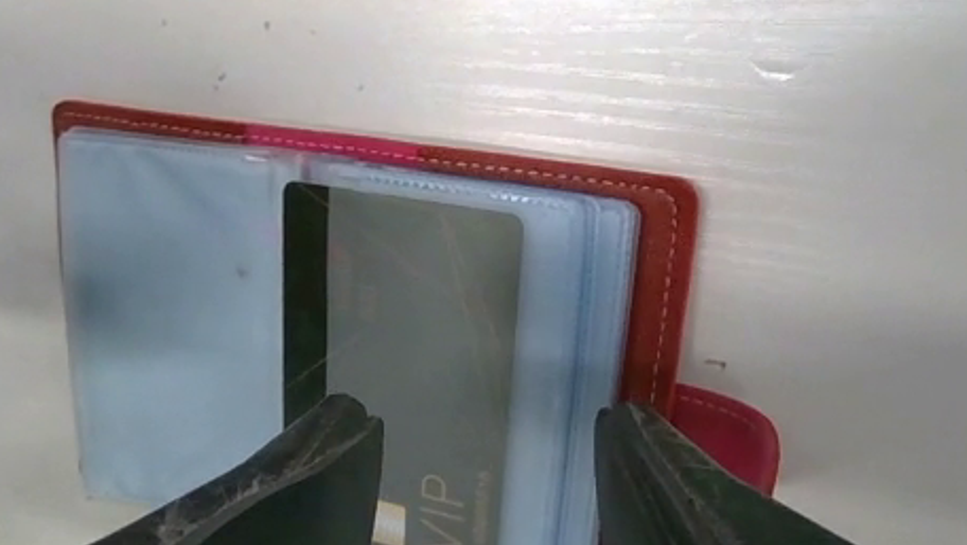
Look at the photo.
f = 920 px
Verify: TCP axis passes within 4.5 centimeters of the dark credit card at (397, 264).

Yep

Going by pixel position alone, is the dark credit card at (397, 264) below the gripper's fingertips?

Nope.

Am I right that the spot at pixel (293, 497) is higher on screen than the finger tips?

Nope.

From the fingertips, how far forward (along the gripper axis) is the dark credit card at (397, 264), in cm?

Close to 5.0 centimeters.

